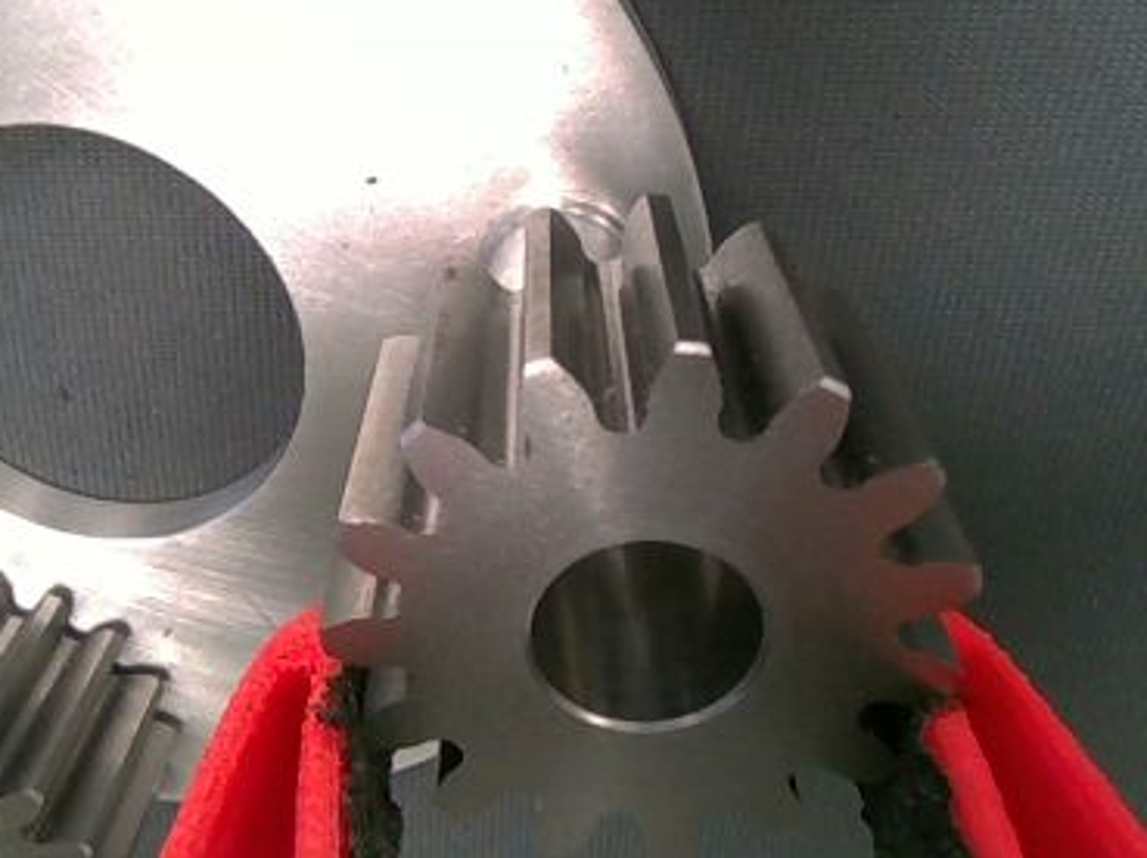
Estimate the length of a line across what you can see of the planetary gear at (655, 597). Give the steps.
Physical span: about 4.0 cm
Endpoints: (441, 309), (795, 786)
Span in the image = sqrt((795 - 441)^2 + (786 - 309)^2) = 594 px
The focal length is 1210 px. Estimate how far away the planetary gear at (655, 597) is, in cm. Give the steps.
Depth = focal length * physical span / span in the image = 1210 * 4.0 / 594 = 8.1 cm
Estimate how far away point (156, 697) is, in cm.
14.8
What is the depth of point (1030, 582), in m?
0.143
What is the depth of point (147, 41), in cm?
11.4
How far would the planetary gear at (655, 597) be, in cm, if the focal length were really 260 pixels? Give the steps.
Depth = focal length * physical span / span in the image = 260 * 4.0 / 594 = 1.8 cm
